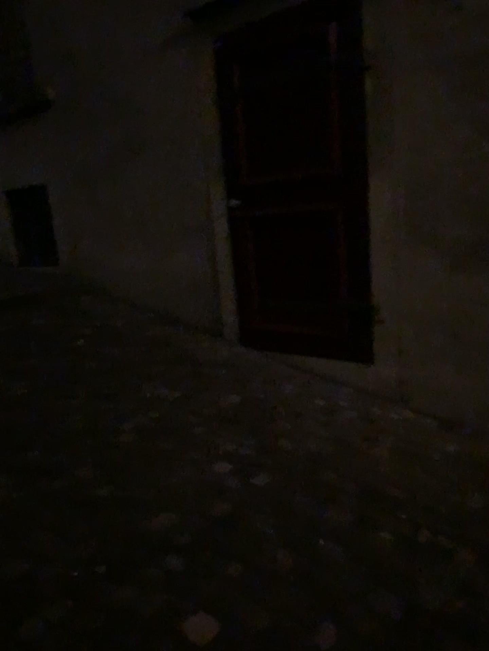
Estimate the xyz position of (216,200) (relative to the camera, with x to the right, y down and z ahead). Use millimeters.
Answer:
(-178, -779, 3516)

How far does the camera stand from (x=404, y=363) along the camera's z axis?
9.49ft

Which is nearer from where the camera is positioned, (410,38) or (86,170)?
(410,38)

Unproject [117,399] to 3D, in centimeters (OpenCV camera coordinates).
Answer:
(-67, 43, 282)

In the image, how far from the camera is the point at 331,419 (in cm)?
279

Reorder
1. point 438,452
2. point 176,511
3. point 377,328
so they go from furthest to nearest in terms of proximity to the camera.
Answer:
point 377,328 > point 438,452 > point 176,511

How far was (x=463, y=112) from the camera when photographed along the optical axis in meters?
2.44

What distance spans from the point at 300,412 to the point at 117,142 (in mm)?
2550

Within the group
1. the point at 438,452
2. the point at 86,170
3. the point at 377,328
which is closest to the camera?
the point at 438,452

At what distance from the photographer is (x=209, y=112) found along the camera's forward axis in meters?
3.41

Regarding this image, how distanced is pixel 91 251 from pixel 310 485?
3108mm

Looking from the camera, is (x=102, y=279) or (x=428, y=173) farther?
(x=102, y=279)

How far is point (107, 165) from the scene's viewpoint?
4.20 m

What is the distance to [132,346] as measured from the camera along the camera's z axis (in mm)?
3549

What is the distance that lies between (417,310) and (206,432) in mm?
1265

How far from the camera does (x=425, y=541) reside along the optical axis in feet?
6.48

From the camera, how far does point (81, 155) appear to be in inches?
172

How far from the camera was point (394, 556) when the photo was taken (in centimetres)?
188

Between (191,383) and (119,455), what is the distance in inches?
32.6

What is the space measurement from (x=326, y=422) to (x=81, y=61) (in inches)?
132

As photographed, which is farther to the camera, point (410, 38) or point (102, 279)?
point (102, 279)

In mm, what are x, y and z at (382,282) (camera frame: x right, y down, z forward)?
(754, -197, 2889)

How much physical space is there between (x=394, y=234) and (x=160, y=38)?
2.11 metres
